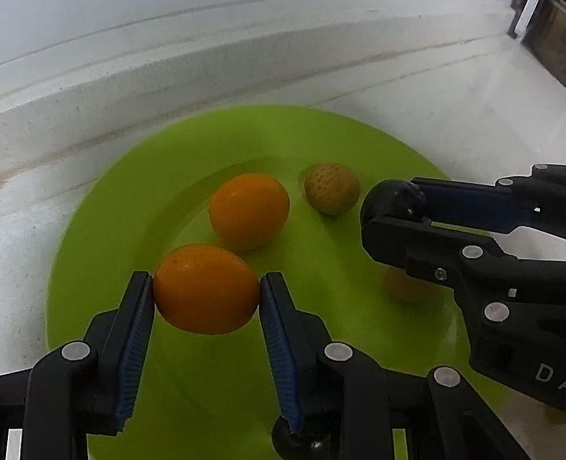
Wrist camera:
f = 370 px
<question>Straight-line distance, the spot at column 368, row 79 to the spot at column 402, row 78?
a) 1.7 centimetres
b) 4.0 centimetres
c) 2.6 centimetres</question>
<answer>b)</answer>
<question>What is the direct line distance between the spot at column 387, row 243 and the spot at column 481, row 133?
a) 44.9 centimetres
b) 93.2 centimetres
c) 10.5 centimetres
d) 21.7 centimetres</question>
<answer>d)</answer>
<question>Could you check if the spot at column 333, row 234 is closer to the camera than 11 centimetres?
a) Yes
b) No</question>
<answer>b)</answer>
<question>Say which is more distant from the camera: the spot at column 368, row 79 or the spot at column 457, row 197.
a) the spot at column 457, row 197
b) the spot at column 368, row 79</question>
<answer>b)</answer>
